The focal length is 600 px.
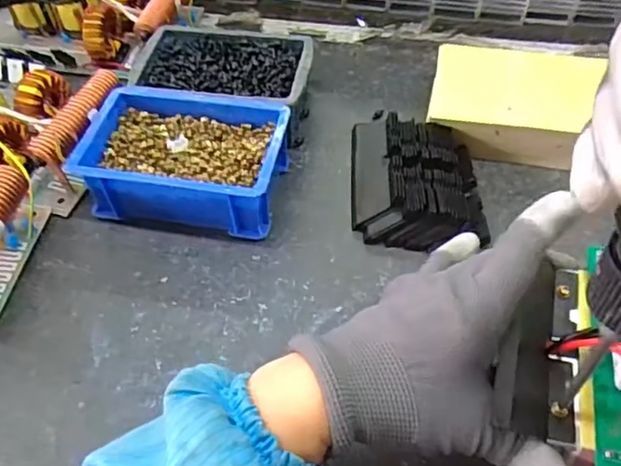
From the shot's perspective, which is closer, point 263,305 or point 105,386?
point 105,386

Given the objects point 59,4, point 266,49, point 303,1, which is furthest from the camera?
point 303,1

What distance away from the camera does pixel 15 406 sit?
36.9 cm

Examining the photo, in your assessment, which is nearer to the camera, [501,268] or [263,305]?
[501,268]

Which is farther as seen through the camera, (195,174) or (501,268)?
(195,174)

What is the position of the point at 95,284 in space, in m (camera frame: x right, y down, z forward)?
(-0.155, 0.037, 0.430)

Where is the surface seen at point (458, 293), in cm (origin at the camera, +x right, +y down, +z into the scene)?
(6.8, 2.8, 27.4)

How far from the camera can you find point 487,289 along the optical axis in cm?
27.5

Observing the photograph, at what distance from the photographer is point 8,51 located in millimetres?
577

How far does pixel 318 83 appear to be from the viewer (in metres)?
0.575

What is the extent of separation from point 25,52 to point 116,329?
330 mm

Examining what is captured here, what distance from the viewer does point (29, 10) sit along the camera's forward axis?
615mm

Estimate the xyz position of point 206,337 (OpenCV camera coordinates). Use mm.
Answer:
(-70, 71, 402)

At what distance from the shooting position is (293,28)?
0.639 meters

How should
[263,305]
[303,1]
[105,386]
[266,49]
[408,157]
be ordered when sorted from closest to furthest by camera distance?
[105,386]
[263,305]
[408,157]
[266,49]
[303,1]

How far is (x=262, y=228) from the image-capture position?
17.81 inches

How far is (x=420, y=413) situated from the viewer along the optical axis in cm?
25.8

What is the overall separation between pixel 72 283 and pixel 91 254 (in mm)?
29

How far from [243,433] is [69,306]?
227 millimetres

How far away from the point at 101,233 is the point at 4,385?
0.135 metres

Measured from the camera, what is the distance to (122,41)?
1.983ft

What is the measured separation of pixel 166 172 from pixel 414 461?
27.4cm
